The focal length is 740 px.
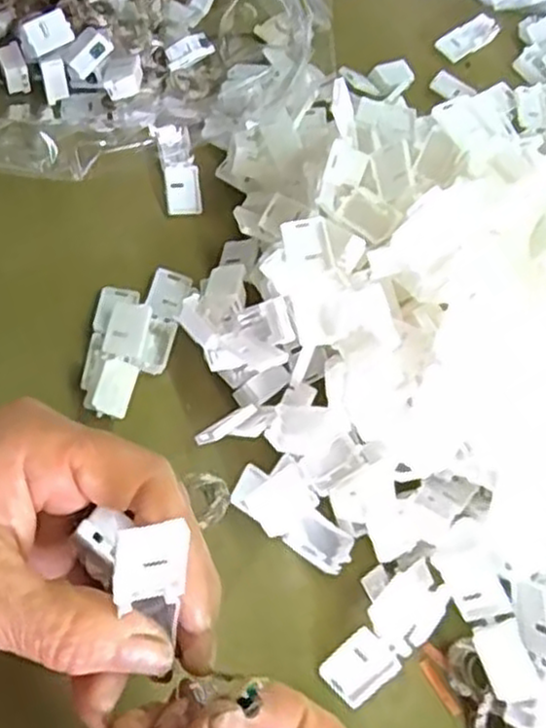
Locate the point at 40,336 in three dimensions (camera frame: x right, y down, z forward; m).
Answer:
(-0.113, -0.014, 0.349)

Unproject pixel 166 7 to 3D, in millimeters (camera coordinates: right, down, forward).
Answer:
(-62, -213, 409)

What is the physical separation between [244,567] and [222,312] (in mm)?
112

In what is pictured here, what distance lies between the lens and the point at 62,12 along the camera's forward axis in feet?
1.243

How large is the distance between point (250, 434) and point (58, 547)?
12.1 cm

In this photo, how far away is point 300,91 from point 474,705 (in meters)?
0.302

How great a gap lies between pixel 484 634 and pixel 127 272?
0.220 metres

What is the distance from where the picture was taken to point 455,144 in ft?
1.175

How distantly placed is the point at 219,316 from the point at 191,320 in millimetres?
14

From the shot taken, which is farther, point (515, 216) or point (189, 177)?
point (189, 177)

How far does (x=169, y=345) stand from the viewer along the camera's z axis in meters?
0.365

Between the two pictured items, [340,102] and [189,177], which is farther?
[189,177]

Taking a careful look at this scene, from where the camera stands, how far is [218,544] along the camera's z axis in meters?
0.339

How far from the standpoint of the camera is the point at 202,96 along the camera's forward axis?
0.413m

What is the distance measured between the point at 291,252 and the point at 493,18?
322 millimetres

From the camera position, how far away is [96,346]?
35.1 cm

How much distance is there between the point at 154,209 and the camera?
0.392 m

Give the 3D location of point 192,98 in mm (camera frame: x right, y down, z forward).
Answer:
(-46, -155, 411)

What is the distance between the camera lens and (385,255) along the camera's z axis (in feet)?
1.073

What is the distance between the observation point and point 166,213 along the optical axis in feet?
1.299
